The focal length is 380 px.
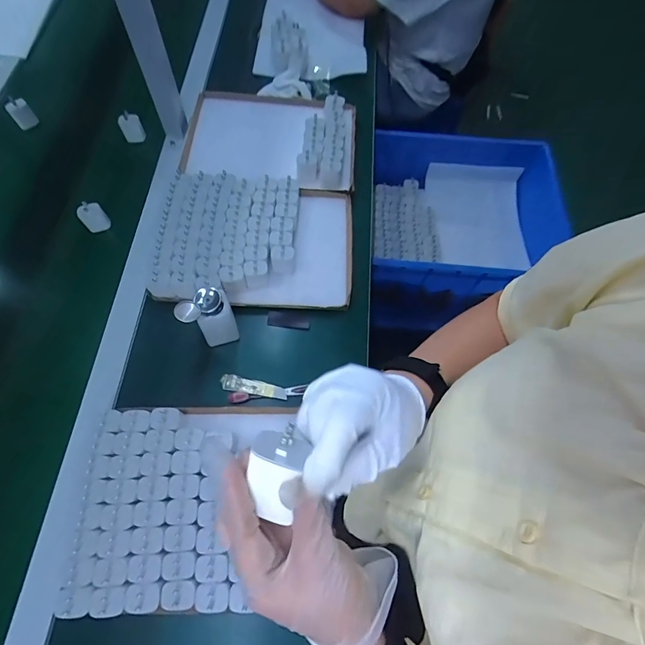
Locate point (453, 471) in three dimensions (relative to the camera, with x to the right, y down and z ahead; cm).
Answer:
(9.1, 10.3, 27.6)

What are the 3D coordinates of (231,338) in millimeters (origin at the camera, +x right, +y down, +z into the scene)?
(-155, 25, 642)

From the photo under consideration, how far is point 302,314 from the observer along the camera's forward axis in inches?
26.37

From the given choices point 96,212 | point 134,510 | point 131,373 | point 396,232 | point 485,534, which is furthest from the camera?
point 396,232

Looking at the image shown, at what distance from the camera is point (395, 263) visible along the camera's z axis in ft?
2.754

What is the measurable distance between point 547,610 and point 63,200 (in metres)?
0.914

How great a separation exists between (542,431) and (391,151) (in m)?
0.934

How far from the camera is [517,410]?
0.841ft

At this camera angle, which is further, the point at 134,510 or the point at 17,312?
the point at 17,312

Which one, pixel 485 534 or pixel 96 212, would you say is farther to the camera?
pixel 96 212

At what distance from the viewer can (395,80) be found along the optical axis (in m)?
1.126

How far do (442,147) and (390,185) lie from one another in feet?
0.541

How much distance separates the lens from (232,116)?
0.886m

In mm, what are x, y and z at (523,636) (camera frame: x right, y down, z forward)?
(100, 157, 203)

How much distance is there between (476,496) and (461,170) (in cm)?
102.5

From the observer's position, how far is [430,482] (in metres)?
0.289

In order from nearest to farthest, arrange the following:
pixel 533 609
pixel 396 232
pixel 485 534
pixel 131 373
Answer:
1. pixel 533 609
2. pixel 485 534
3. pixel 131 373
4. pixel 396 232

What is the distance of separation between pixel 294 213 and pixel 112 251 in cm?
41.9

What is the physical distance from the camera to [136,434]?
527mm

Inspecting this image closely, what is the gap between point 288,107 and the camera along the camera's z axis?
0.838 m

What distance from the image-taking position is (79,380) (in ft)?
2.813

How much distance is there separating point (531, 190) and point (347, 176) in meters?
0.676
